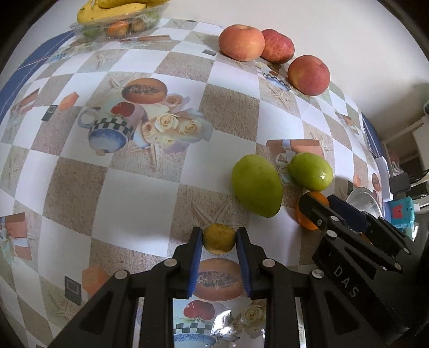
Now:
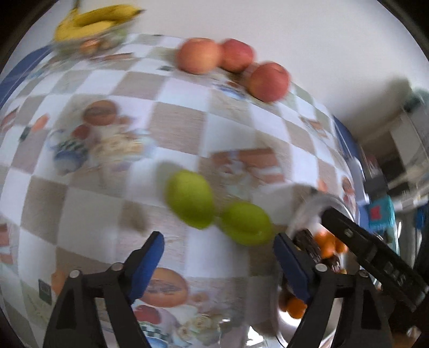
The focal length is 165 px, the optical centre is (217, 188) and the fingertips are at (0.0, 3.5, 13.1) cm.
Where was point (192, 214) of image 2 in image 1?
[261, 200]
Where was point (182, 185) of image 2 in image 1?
[255, 170]
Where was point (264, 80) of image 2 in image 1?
[306, 73]
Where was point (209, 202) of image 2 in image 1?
[278, 188]
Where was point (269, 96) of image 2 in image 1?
[311, 89]
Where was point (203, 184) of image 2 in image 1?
[272, 169]
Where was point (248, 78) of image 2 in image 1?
[287, 69]
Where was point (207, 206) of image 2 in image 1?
[277, 192]
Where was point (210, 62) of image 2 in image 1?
[256, 50]
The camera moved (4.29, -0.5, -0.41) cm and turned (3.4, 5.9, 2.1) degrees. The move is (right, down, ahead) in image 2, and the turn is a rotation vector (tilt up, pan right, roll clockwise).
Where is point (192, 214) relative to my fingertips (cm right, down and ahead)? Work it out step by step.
Match in image 1: (261, 200)
Lens distortion: small
With the camera's turn undone = (261, 200) rotated by (-3.4, -5.9, -2.1) degrees = (244, 208)
Shift in x = 244 − 192 = 52 px
Pixels from centre = 244 − 217 = 27 px
Depth = (focal length × move right − pixels from centre × move ahead) ÷ shift = (165 × 4.29 − 27 × (-0.41)) ÷ 52 = (707.85 − (-11.07)) ÷ 52 = 718.92 ÷ 52 = 13.8 cm
Right of the camera = (x − centre x) × depth ÷ focal length = (192 − 217) × 13.8 ÷ 165 = -2.1 cm
Down from the camera = (y − centre y) × depth ÷ focal length = (214 − 188) × 13.8 ÷ 165 = 2.2 cm
Offset = (right, down, depth) − fingertips = (-2.1, 2.2, 13.8) − (0.0, 3.5, 13.1) = (-2.1, -1.3, 0.7) cm
Would closing now pinch that exact spot? maybe
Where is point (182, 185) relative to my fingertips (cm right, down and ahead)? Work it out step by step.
Match in image 1: (255, 170)
Lens distortion: small
With the camera's turn undone = (255, 170) rotated by (-3.4, -5.9, -2.1) degrees = (237, 179)
Shift in x = 237 − 182 = 55 px
Pixels from centre = 237 − 217 = 20 px
Depth = (focal length × move right − pixels from centre × move ahead) ÷ shift = (165 × 4.29 − 20 × (-0.41)) ÷ 55 = (707.85 − (-8.2)) ÷ 55 = 716.05 ÷ 55 = 13.0 cm
Right of the camera = (x − centre x) × depth ÷ focal length = (182 − 217) × 13.0 ÷ 165 = -2.8 cm
Down from the camera = (y − centre y) × depth ÷ focal length = (185 − 188) × 13.0 ÷ 165 = -0.2 cm
Offset = (right, down, depth) − fingertips = (-2.8, -0.2, 13.0) − (0.0, 3.5, 13.1) = (-2.8, -3.7, -0.1) cm
Would closing now pinch that exact spot? no
